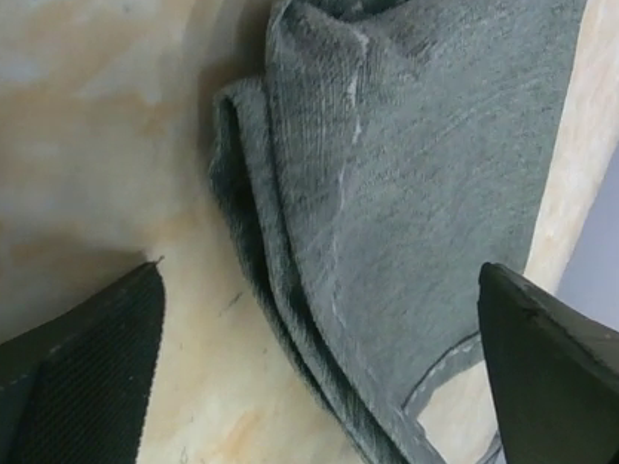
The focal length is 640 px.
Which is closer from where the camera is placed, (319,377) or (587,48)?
(319,377)

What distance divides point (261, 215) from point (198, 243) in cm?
2.2

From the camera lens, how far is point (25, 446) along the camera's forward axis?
3.27 inches

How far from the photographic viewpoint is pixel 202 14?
133 millimetres

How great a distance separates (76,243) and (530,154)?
25.2 cm

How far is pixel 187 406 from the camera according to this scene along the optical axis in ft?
0.623

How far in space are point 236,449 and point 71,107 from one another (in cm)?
14.7

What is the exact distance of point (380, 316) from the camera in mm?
267

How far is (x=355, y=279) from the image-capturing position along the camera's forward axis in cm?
22.6

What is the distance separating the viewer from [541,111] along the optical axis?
0.307 metres

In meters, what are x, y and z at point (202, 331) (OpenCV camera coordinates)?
(-0.030, 0.027, 0.180)

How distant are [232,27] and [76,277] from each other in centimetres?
6.4

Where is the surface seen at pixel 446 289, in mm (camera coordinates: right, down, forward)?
(69, 29, 323)

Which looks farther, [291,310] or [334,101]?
[291,310]

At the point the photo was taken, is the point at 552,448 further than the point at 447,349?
No

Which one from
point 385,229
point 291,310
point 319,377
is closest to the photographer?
point 291,310

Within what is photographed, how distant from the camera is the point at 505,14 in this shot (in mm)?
220

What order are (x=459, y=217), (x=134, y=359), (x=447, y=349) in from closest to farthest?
1. (x=134, y=359)
2. (x=459, y=217)
3. (x=447, y=349)

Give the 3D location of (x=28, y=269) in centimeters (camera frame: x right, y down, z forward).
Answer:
(-5.4, 0.7, 12.4)

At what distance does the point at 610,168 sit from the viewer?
28.23 inches

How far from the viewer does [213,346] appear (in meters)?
0.188

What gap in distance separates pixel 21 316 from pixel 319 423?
17.7 centimetres

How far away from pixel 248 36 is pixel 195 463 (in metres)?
0.134
